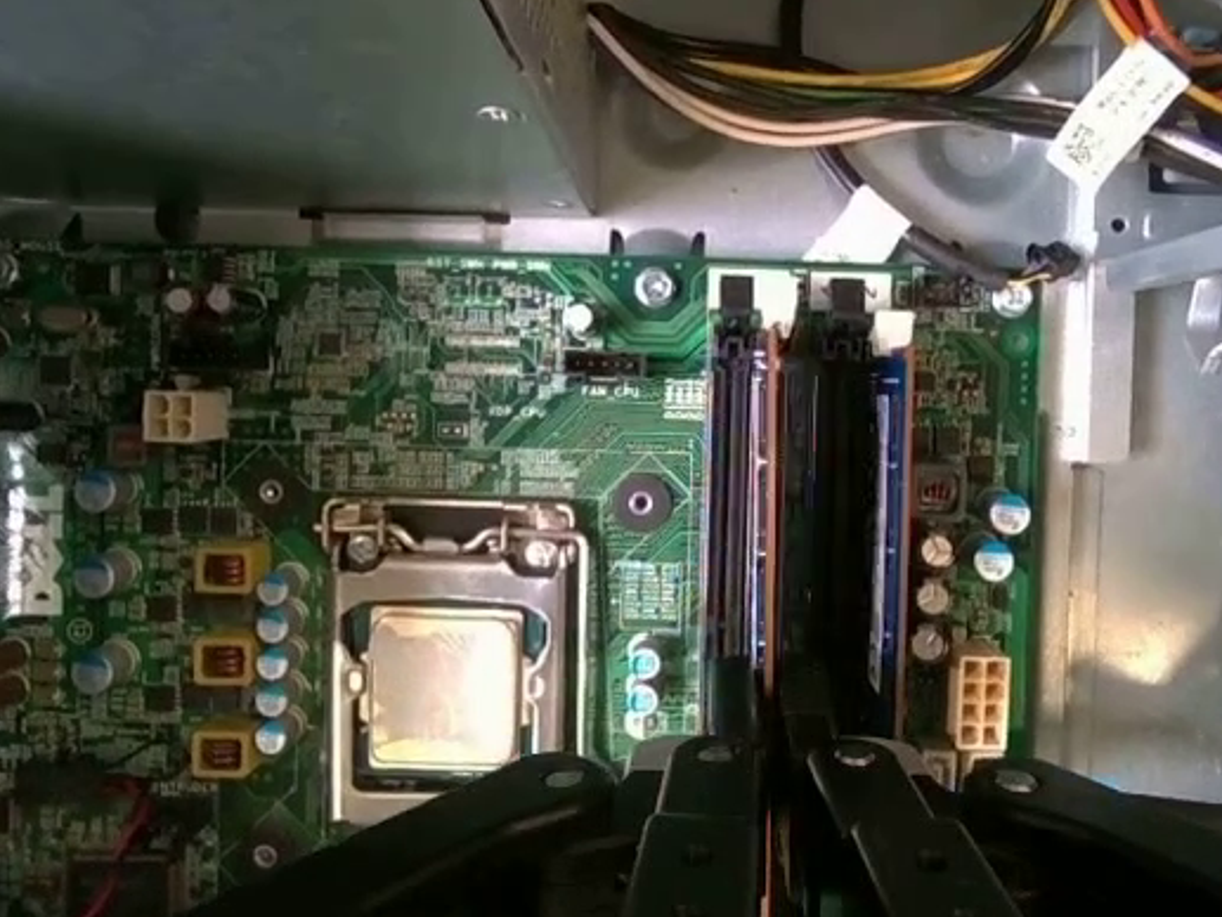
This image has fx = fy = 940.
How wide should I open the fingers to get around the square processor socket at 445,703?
approximately 3.1 centimetres
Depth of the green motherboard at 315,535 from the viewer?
approximately 18.8 centimetres
